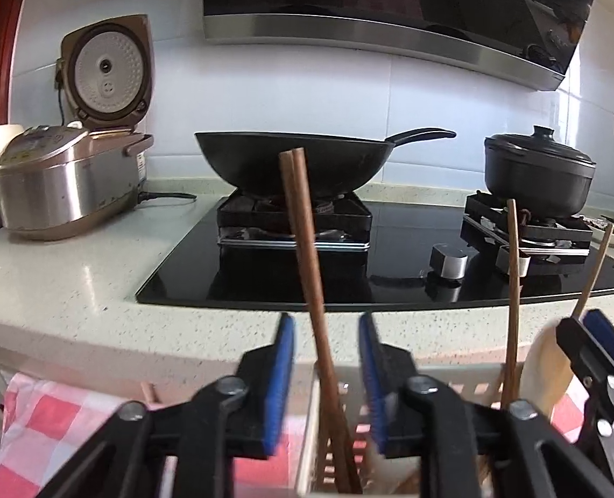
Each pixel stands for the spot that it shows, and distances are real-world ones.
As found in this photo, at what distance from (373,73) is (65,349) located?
0.797m

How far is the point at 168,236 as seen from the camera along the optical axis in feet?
1.628

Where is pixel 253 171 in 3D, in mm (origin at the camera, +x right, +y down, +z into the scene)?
(-70, -100, 419)

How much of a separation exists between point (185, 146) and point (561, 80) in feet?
3.310

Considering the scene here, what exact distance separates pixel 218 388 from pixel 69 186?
526 millimetres

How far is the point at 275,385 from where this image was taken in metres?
0.080

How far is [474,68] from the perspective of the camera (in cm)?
66.6

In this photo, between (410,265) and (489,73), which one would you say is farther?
(489,73)

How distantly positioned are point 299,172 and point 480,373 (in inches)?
5.81

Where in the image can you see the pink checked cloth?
(58, 431)

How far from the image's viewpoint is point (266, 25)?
1.903 ft

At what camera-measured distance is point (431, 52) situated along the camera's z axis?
2.038 ft

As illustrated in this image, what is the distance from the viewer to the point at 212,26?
0.575 meters

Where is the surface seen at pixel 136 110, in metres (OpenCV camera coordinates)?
(-0.393, -0.311, 0.642)

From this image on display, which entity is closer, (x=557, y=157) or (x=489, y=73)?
(x=557, y=157)

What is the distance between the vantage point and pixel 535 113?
0.744 meters

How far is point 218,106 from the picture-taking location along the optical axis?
0.728 metres

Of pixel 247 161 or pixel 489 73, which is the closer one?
pixel 247 161
